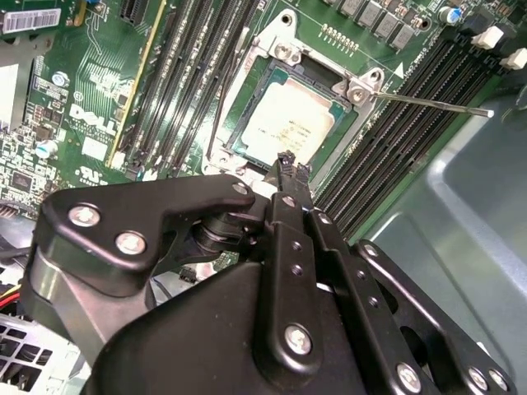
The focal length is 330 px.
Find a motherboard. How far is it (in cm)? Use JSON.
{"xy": [149, 90], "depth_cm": 17.3}
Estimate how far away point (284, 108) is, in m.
0.176
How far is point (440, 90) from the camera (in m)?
0.178
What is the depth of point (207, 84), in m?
0.175
